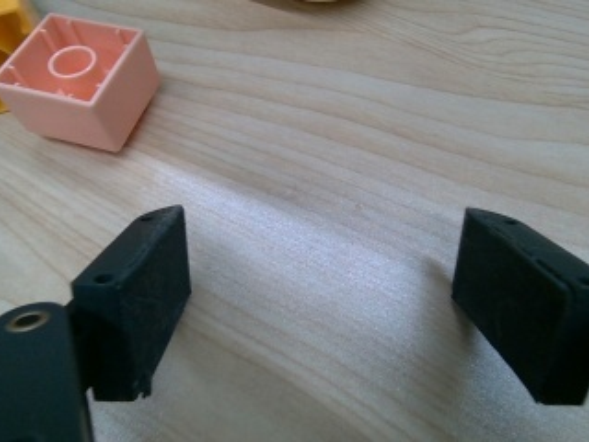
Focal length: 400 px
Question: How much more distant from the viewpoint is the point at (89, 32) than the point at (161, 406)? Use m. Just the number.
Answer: 0.027

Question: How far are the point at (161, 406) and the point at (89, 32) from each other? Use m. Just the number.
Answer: 0.106

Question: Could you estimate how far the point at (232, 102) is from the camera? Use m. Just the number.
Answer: 0.134

